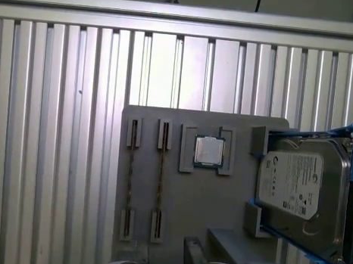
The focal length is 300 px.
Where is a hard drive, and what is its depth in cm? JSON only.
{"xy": [300, 188], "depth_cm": 27.5}
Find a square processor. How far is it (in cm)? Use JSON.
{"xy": [209, 150], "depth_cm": 35.4}
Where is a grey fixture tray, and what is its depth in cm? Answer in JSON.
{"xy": [205, 210], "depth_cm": 36.8}
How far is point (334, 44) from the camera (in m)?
0.371
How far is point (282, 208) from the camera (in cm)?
30.3
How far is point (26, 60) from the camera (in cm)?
36.1
